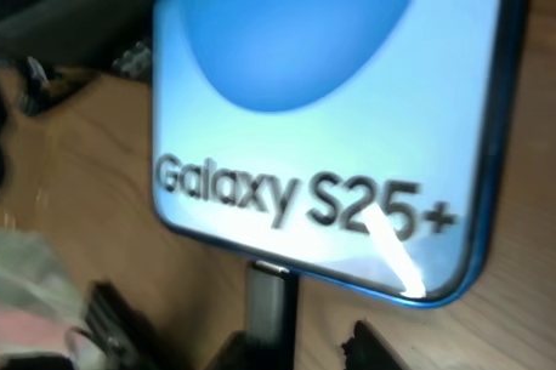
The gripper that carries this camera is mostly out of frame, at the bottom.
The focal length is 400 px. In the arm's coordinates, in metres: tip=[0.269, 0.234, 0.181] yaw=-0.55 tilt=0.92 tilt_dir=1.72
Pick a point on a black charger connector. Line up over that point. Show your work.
Black charger connector: pixel (268, 297)
Going straight down, the gripper lands at: (492, 329)
Error right in the picture: about 0.007 m (as if seen from straight overhead; perspective puts the point's pixel left of the landing spot)
Error up in the picture: about 0.015 m
Picture right, in the arm's axes = (cos(yaw), sin(yaw)) = (cos(-0.55), sin(-0.55)) = (0.853, -0.523)
Picture up, in the arm's axes = (-sin(yaw), cos(yaw)) = (0.523, 0.853)
Move = error right * picture right + error up * picture up = 0.007 * (0.853, -0.523) + 0.015 * (0.523, 0.853) = (0.014, 0.009) m
Goal = tip + move = (0.269, 0.234) + (0.014, 0.009) = (0.283, 0.243) m
Distance to move = sqrt(0.014^2 + 0.009^2) = 0.017 m
Lined up to begin with (within 0.02 m)? 0.017 < 0.02, so yes
